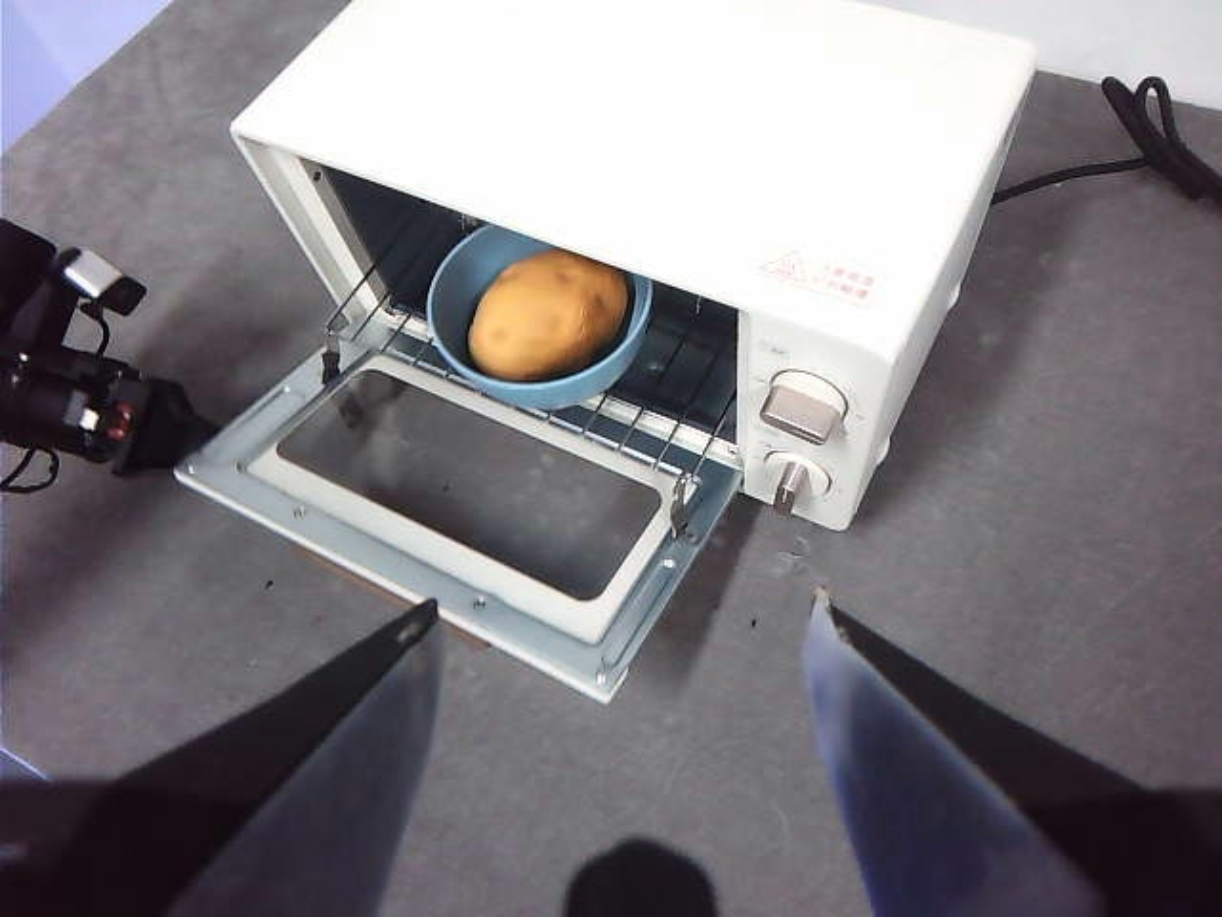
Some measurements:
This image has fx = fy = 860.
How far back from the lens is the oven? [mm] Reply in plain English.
The oven has a depth from the camera of 381 millimetres.

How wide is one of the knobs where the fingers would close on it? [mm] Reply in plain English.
From the image, the width of one of the knobs is estimated at 35 millimetres.

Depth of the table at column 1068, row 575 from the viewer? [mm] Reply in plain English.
The table has a depth from the camera of 497 millimetres.

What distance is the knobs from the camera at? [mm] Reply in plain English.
The knobs sit 386 millimetres from the camera.

